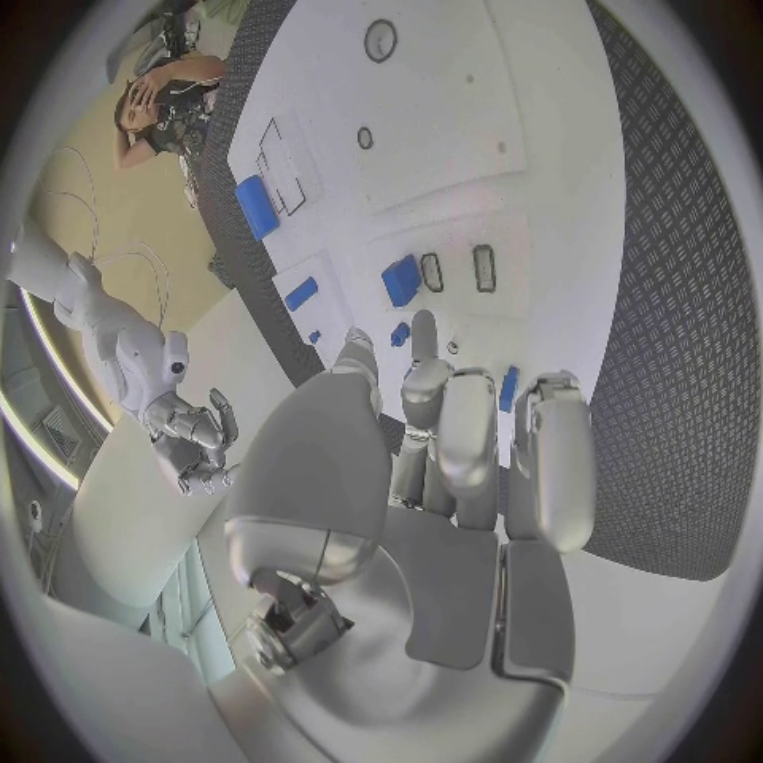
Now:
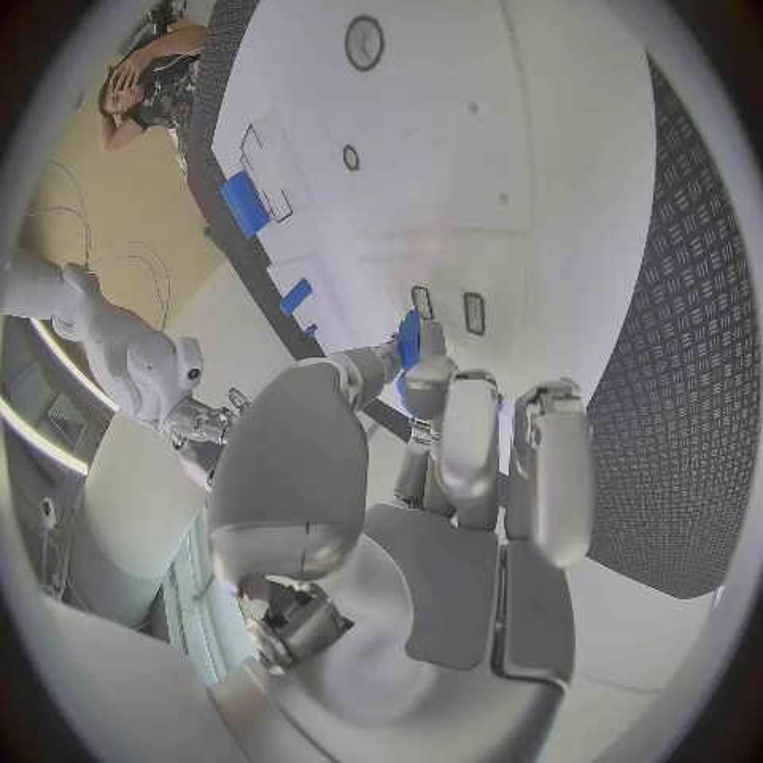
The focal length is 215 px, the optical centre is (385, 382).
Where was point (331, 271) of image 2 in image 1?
[338, 265]
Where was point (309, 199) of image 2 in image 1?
[321, 190]
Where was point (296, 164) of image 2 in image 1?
[311, 157]
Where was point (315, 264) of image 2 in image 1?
[322, 259]
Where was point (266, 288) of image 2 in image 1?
[268, 303]
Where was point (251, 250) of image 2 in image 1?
[257, 263]
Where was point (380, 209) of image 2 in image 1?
[391, 181]
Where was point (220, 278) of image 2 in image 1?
[223, 308]
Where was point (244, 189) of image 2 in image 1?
[256, 192]
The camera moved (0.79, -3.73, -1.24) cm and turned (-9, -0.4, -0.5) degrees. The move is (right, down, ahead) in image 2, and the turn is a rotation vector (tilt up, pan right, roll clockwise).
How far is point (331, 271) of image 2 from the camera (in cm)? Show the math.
Match in image 1: (338, 265)
Lens distortion: too large to triangulate
Depth by eye ≈ 19.6 cm
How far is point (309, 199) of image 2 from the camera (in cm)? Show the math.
Match in image 1: (321, 190)
Lens distortion: too large to triangulate
Depth by eye ≈ 14.2 cm
